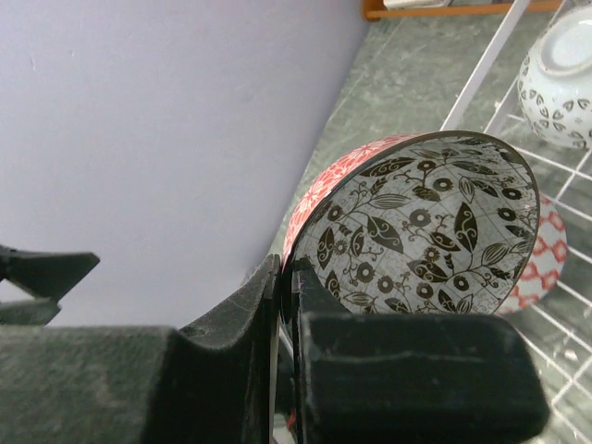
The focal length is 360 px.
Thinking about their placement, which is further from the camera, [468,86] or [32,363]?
[468,86]

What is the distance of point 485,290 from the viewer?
18.3 cm

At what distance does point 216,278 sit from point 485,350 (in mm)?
792

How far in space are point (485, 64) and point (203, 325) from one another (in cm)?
32.9

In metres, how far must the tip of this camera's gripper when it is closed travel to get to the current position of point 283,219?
0.602

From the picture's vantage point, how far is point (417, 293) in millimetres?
190

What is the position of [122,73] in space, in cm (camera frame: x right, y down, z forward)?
(-27.3, -22.1, 54.5)

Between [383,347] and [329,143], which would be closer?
[383,347]

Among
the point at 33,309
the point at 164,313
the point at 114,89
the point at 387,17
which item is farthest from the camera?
the point at 164,313

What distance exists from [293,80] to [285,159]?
149mm

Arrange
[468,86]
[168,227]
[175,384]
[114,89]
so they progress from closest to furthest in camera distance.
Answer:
[175,384] → [468,86] → [114,89] → [168,227]

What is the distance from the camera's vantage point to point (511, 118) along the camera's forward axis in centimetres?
38.8

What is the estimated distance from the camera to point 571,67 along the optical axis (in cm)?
25.2

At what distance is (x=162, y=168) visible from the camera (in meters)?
0.633

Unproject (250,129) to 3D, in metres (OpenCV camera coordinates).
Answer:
(-0.096, -0.165, 0.663)

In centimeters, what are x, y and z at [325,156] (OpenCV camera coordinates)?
(4.1, -11.4, 66.7)

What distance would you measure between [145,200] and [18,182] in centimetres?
18.4

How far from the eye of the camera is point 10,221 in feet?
1.889

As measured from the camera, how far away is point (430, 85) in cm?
49.2

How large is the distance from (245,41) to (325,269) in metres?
0.535

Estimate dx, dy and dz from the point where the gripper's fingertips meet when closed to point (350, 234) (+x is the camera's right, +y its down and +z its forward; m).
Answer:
(0.026, -0.009, 0.031)

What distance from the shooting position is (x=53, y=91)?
520 millimetres

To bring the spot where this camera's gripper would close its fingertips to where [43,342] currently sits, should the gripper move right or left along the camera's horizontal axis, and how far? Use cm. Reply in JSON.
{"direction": "left", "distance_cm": 2.0}

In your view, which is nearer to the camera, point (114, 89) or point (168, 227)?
point (114, 89)

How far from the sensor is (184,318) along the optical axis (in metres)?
0.805

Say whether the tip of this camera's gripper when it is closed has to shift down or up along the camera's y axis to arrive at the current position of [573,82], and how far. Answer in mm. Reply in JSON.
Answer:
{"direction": "up", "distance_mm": 113}

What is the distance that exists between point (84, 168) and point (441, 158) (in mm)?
594
